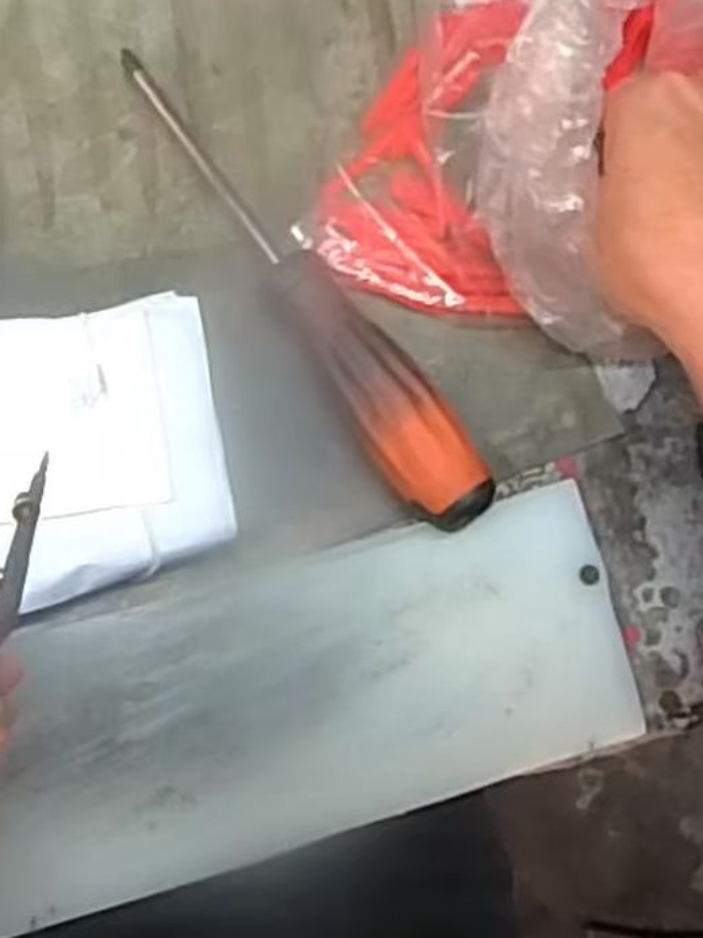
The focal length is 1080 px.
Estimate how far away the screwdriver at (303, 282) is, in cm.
37.4
